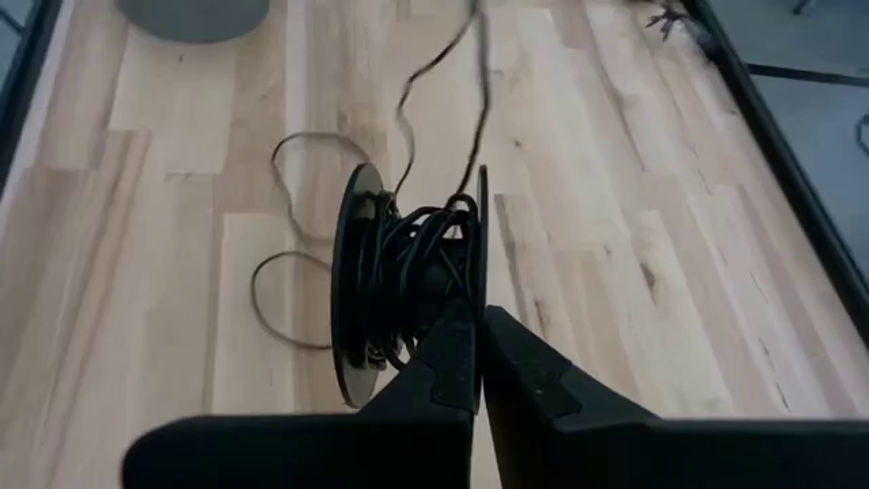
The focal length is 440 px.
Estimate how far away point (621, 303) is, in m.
0.377
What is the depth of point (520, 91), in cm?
46.3
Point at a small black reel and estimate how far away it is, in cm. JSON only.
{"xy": [409, 264], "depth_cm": 12.1}
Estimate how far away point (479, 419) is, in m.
0.308
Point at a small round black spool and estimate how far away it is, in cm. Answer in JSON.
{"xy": [357, 371], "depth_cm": 11.8}
